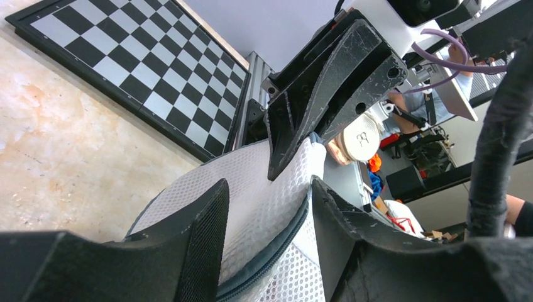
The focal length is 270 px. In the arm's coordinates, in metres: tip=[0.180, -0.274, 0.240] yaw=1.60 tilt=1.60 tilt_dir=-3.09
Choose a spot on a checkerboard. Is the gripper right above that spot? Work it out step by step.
Checkerboard: at (147, 50)
Spot straight below the gripper: (109, 280)
Gap right in the picture ≈ -0.080 m (measured in the arm's xy plane; from this camera angle, the point appears right of the landing spot)
Gap up in the picture ≈ 0.321 m
Picture right, in the arm's axes = (cos(yaw), sin(yaw)) = (cos(1.60), sin(1.60)) = (-0.029, 1.000)
Picture up, in the arm's axes = (-sin(yaw), cos(yaw)) = (-1.000, -0.029)
Move = gap right × picture right + gap up × picture up = -0.080 × (-0.029, 1.000) + 0.321 × (-1.000, -0.029) = (-0.319, -0.089) m
Target = tip + move = (0.180, -0.274) + (-0.319, -0.089) = (-0.139, -0.363) m
Length of the move = √((-0.319)² + (-0.089)²) = 0.331 m
Lined up (within 0.02 m)? 0.331 ≥ 0.02, so no
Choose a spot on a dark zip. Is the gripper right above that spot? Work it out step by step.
Dark zip: at (247, 283)
Spot straight below the gripper: (109, 280)
Gap right in the picture ≈ 0.005 m
Gap up in the picture ≈ -0.044 m
Picture right, in the arm's axes = (cos(yaw), sin(yaw)) = (cos(1.60), sin(1.60)) = (-0.029, 1.000)
Picture up, in the arm's axes = (-sin(yaw), cos(yaw)) = (-1.000, -0.029)
Move = gap right × picture right + gap up × picture up = 0.005 × (-0.029, 1.000) + (-0.044) × (-1.000, -0.029) = (0.044, 0.006) m
Target = tip + move = (0.180, -0.274) + (0.044, 0.006) = (0.224, -0.268) m
Length of the move = √(0.044² + 0.006²) = 0.044 m
Lined up (within 0.02 m)? 0.044 ≥ 0.02, so no
